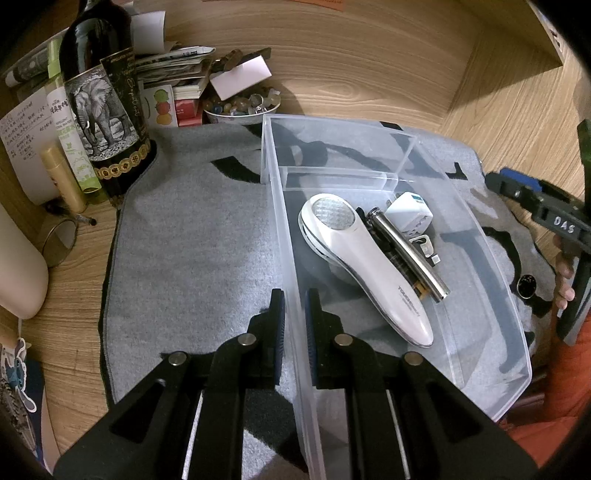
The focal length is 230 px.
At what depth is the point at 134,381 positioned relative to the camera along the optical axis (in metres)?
0.106

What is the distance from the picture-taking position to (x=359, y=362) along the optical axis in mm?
65

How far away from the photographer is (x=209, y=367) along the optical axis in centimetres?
6.6

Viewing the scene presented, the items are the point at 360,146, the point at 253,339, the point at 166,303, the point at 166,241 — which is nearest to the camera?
the point at 253,339

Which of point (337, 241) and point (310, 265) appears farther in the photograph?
point (310, 265)

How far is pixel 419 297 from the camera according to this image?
0.540ft

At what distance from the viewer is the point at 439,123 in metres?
0.419

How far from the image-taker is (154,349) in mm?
123

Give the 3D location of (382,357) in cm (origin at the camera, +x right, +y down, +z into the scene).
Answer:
(3.2, 4.4, 7.2)

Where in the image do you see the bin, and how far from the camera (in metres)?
(480, 236), 0.135 metres

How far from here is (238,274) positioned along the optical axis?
16.9 cm

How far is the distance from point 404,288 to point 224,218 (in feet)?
0.524

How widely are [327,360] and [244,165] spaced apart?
21.6cm

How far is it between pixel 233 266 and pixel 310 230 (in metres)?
0.066

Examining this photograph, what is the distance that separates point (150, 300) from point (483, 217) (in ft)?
1.422

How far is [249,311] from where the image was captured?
0.503ft

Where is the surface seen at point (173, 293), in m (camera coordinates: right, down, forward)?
(-0.092, 0.041, 0.150)

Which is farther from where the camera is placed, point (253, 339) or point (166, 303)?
point (166, 303)
